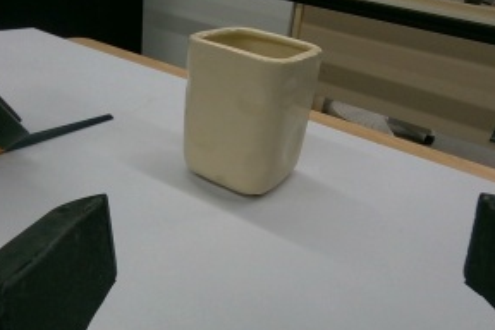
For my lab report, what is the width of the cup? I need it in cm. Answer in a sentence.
The physical width of the cup comes out to 9.1 cm.
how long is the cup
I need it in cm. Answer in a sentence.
Judging from the image, the cup is about 13.1 cm long.
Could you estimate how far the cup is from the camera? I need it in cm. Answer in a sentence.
Along the camera's viewing axis, the cup is 23.4 cm out.
